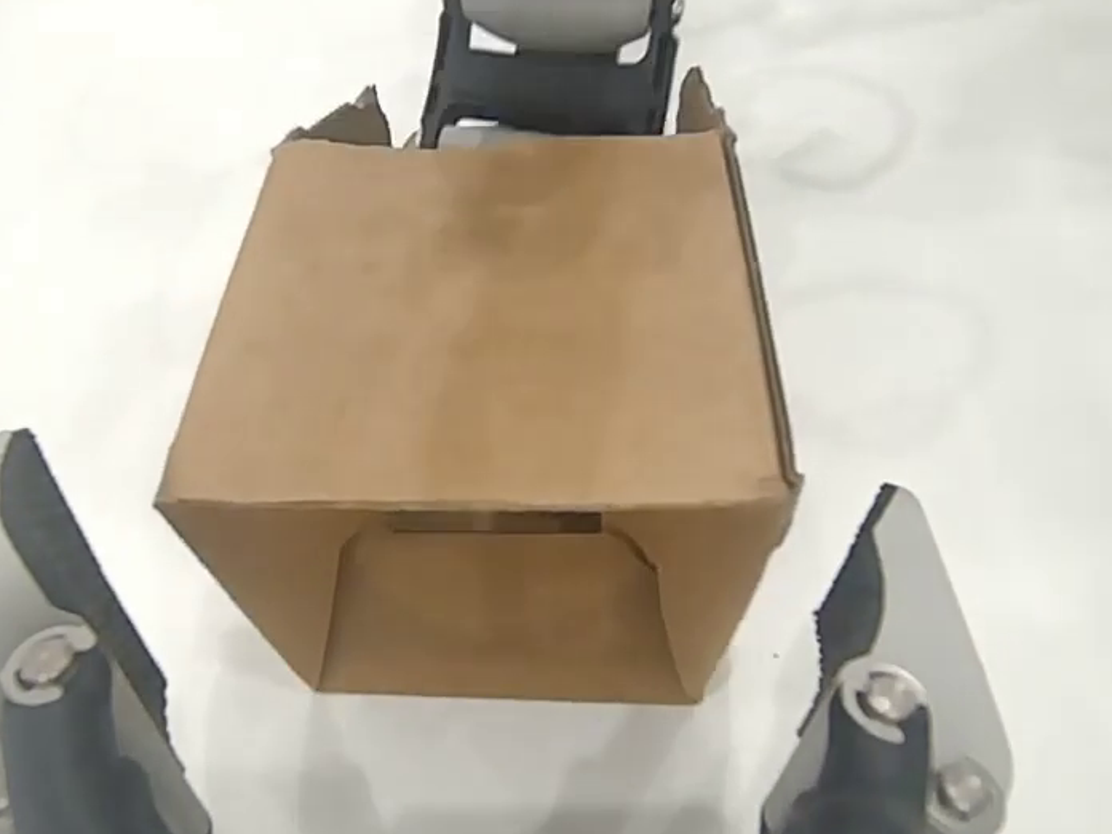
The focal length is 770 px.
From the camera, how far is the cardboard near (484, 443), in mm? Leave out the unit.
101

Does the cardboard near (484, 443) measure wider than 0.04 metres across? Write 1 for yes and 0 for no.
1

